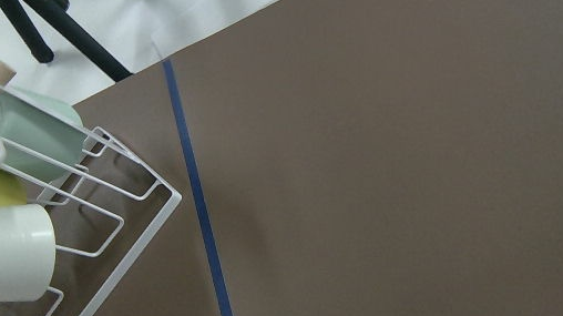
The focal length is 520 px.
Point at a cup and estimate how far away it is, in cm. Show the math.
Pixel: (6, 248)
Opposite edges: (5, 207), (5, 301)
Size in the image = 301 − 207 = 94 px
True size ≈ 6.8 cm
Depth = focal length × true size / size in the image = 520 × 6.8 / 94 = 37.6 cm
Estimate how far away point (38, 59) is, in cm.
72.8
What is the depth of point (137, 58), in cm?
69.5
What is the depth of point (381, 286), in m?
0.393
